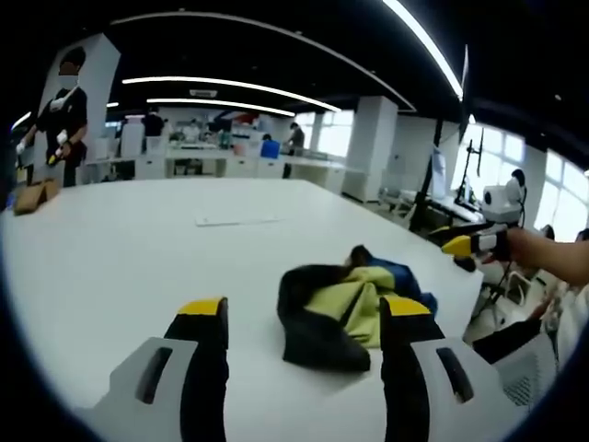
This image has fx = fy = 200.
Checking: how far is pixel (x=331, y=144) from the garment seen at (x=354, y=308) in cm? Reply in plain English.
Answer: Pixel (x=331, y=144) and the garment seen at (x=354, y=308) are 552.7 centimetres apart.
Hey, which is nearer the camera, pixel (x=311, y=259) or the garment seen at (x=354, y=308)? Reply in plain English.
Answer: Between pixel (x=311, y=259) and the garment seen at (x=354, y=308), the one that comes first in depth is the garment seen at (x=354, y=308).
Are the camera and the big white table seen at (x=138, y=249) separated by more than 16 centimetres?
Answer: yes
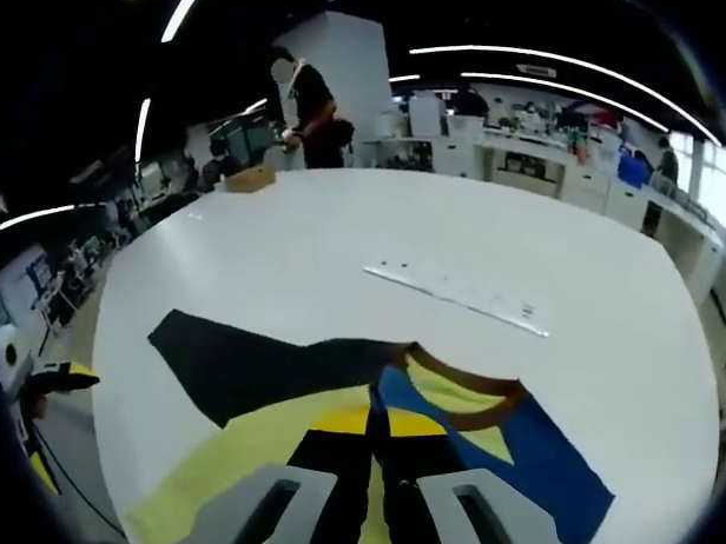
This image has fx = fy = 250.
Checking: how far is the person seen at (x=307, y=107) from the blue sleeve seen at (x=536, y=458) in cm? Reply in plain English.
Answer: The person seen at (x=307, y=107) and the blue sleeve seen at (x=536, y=458) are 160.8 centimetres apart.
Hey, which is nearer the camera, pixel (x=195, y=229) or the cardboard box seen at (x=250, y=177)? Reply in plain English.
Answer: Between pixel (x=195, y=229) and the cardboard box seen at (x=250, y=177), the one that comes first in depth is pixel (x=195, y=229).
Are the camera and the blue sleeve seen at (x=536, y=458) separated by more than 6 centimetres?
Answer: yes
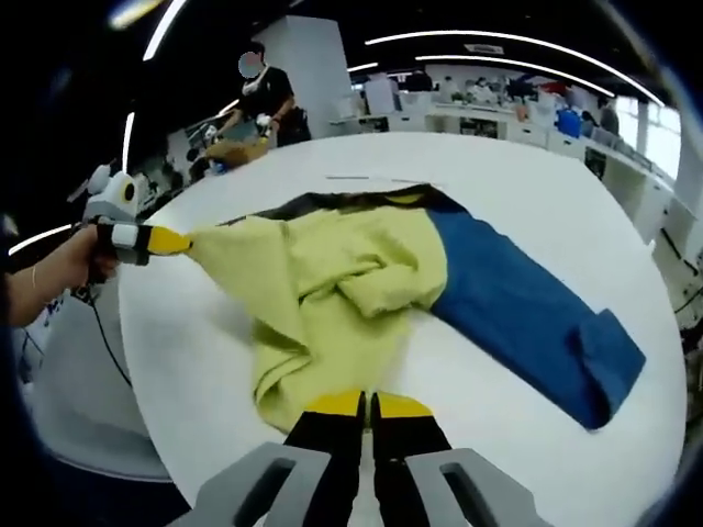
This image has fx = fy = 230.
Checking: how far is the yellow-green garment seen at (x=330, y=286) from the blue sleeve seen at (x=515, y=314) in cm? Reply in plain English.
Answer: The yellow-green garment seen at (x=330, y=286) and the blue sleeve seen at (x=515, y=314) are 17.2 centimetres apart.
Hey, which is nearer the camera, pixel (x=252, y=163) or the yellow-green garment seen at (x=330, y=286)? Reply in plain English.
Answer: Between pixel (x=252, y=163) and the yellow-green garment seen at (x=330, y=286), the one that comes first in depth is the yellow-green garment seen at (x=330, y=286).
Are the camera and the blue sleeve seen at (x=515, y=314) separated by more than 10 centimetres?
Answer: yes
